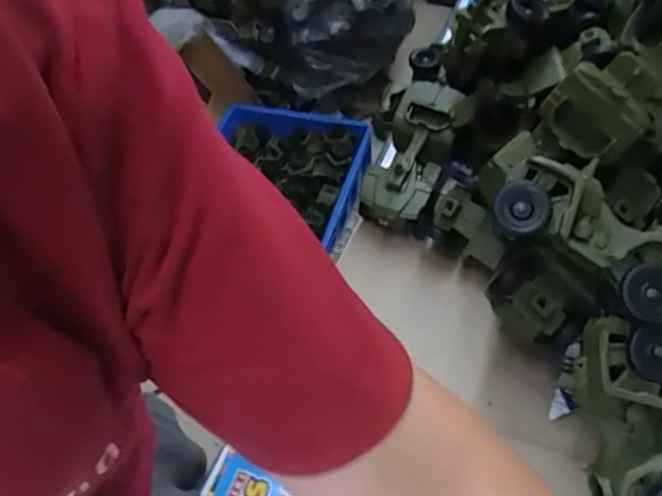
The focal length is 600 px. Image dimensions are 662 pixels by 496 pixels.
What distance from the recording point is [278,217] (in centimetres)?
22.2

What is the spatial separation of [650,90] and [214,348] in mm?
445

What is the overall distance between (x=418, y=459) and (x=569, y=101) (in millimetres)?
354

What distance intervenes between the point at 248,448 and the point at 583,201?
345 millimetres

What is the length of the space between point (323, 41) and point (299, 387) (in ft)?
5.056

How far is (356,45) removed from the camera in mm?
1642

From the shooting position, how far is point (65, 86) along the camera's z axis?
0.548 ft

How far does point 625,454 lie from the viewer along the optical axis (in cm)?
45.6

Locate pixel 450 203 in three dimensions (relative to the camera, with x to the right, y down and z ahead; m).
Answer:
(0.129, -0.048, 0.626)

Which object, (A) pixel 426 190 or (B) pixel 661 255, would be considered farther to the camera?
(A) pixel 426 190

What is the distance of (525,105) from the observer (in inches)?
23.95

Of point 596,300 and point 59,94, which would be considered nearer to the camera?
point 59,94

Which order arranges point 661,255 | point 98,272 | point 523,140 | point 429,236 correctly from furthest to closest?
point 429,236 > point 523,140 > point 661,255 > point 98,272

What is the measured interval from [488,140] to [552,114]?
149 millimetres

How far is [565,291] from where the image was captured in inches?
19.85

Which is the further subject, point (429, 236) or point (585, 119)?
point (429, 236)

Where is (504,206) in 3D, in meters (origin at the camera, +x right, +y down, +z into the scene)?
(0.136, -0.032, 0.455)

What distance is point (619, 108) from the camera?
1.477ft

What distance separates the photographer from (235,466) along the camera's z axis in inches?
21.46

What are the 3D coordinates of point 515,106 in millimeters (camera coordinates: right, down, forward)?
(195, -150, 610)

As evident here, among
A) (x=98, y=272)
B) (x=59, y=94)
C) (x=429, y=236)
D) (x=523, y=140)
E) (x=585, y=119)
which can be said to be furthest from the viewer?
(x=429, y=236)

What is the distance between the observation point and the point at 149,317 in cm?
19.9

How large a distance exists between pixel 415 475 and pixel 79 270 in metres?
0.144
